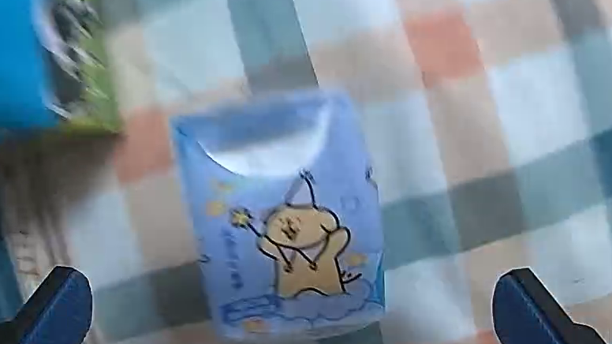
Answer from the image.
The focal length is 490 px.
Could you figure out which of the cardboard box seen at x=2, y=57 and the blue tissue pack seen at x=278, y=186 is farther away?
The blue tissue pack, by depth.
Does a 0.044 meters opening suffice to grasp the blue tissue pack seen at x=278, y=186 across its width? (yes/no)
No.
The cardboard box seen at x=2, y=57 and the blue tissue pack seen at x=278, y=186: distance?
Straight line: 108 millimeters.
